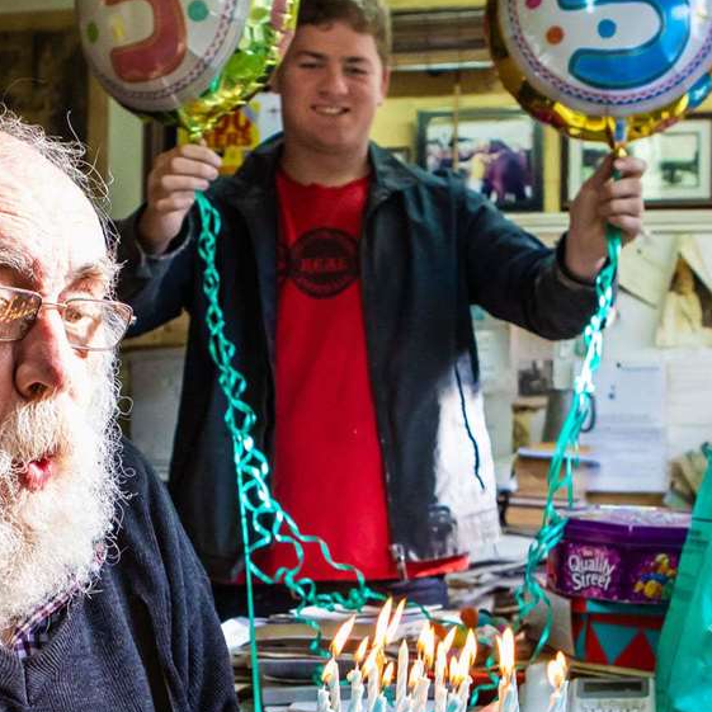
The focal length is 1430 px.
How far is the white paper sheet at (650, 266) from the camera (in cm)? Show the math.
Endpoints: (653, 235), (653, 307)
Actual size ~ 21.3 cm
Apparent size = 307 - 235 = 72 px
Depth = focal length * actual size / apparent size = 1430 * 21.3 / 72 = 423.0 cm
